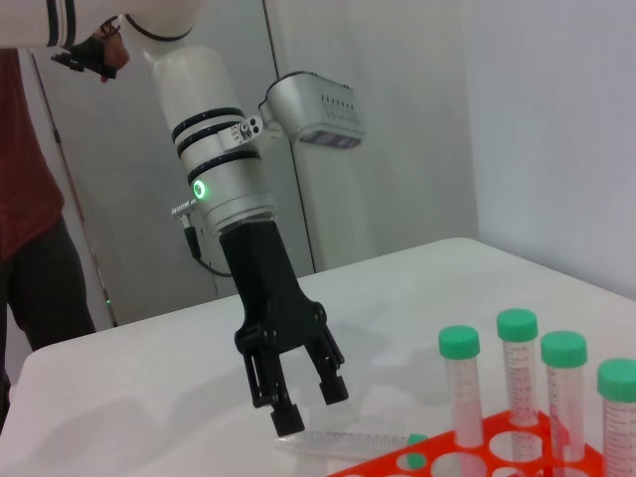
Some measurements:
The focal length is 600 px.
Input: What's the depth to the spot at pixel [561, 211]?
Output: About 66.5 centimetres
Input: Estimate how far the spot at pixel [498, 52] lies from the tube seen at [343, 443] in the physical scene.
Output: About 48.9 centimetres
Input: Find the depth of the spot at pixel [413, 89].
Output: About 104.0 centimetres
